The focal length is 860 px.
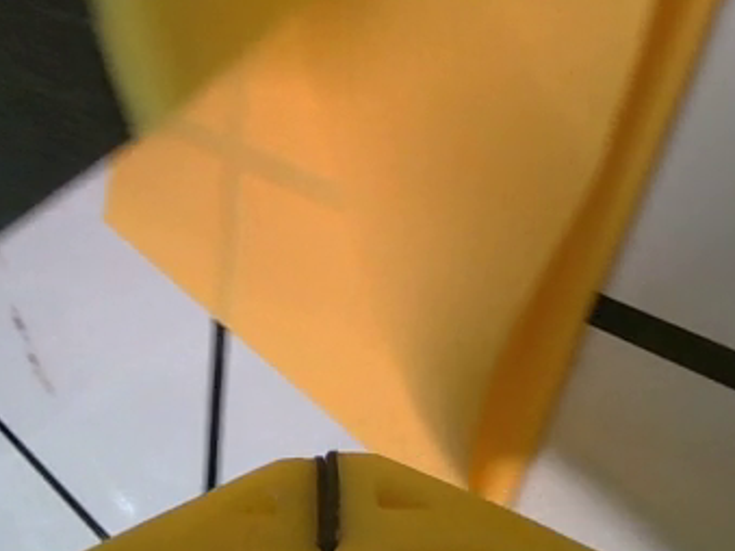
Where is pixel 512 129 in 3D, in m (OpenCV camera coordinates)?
(0.016, -0.016, 0.096)

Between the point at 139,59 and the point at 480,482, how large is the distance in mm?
68

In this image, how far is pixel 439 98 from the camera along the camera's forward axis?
10.1 cm

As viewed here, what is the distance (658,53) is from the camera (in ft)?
0.271

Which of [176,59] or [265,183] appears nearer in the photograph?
[176,59]

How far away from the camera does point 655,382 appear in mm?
92

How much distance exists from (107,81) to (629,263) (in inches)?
2.19

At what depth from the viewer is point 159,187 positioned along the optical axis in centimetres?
14.6

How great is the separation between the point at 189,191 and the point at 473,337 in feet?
0.189

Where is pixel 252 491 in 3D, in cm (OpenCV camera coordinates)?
(-1.1, 2.0, 8.3)

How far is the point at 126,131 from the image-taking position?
0.080m

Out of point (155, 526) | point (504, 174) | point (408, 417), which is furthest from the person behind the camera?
point (408, 417)

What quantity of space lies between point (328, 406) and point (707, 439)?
5.6cm

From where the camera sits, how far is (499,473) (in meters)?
0.110

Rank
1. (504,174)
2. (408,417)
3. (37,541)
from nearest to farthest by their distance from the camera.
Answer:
(504,174) → (408,417) → (37,541)

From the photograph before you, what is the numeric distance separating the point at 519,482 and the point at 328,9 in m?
0.064

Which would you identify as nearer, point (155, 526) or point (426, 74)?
point (155, 526)

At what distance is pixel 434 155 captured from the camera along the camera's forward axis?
0.341ft

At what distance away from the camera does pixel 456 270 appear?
0.107m

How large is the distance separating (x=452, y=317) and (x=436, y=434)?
0.017m

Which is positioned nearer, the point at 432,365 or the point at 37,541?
the point at 432,365

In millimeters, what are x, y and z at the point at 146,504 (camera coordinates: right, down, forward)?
(-45, 46, 177)

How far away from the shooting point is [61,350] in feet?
0.614
